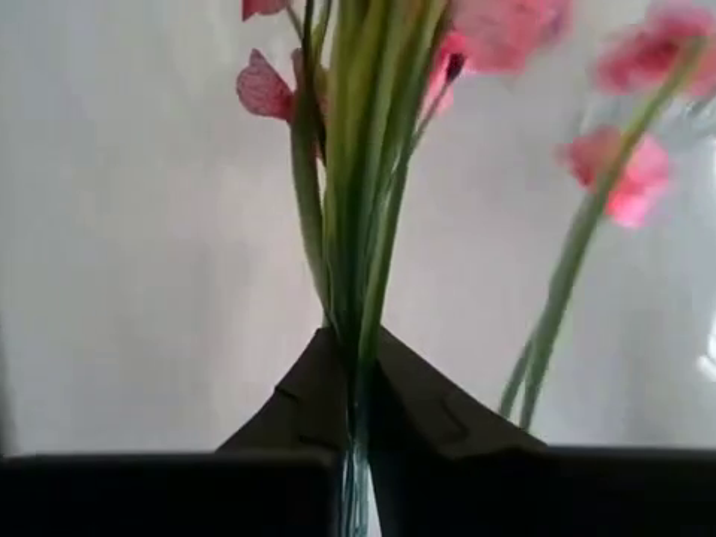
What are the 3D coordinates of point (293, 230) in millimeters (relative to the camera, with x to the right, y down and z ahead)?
(-42, -24, 303)

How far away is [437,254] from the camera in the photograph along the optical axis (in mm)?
337

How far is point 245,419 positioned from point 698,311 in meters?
0.366

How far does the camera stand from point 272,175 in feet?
1.001

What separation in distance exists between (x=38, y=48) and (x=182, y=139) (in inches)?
3.94

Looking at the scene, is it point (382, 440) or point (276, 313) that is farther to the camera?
point (276, 313)

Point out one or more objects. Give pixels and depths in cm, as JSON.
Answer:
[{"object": "pink blooms", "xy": [512, 30], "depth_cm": 40.2}]

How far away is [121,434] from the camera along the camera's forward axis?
0.247m

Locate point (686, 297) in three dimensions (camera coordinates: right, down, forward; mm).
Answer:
(260, 23, 409)

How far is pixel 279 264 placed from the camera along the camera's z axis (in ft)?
0.972

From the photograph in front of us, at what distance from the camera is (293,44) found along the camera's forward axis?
1.086 feet

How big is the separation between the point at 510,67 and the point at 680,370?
0.268 m

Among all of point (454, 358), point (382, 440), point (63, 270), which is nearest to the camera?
point (382, 440)

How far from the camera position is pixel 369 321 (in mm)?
99

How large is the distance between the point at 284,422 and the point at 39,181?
0.878 feet

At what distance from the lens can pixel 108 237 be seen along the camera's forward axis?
0.863ft

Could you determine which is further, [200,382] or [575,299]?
[575,299]

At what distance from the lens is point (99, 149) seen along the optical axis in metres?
0.270
